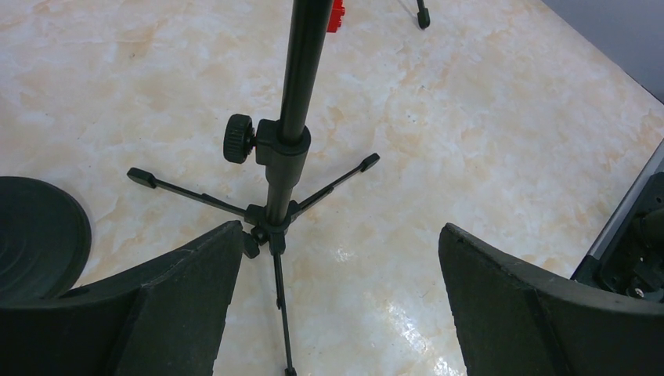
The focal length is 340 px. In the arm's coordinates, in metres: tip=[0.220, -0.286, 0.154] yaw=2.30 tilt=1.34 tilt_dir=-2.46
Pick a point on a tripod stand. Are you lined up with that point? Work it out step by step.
Tripod stand: pixel (279, 140)
Where the gripper would land if lowered straight down: (300, 288)
Gap right in the image: about -0.029 m
Gap up in the image: about 0.033 m
Image right, in the arm's axes = (cos(yaw), sin(yaw)) = (cos(2.30), sin(2.30)) = (-0.666, 0.746)
Image up, in the arm's axes = (-sin(yaw), cos(yaw)) = (-0.746, -0.666)
Move = gap right * image right + gap up * image up = -0.029 * (-0.666, 0.746) + 0.033 * (-0.746, -0.666) = (-0.005, -0.044) m
Target = tip + move = (0.220, -0.286) + (-0.005, -0.044) = (0.215, -0.330) m
Length of the move = sqrt((-0.005)^2 + (-0.044)^2) = 0.044 m
Lined up (within 0.02 m)? 0.044 >= 0.02, so no
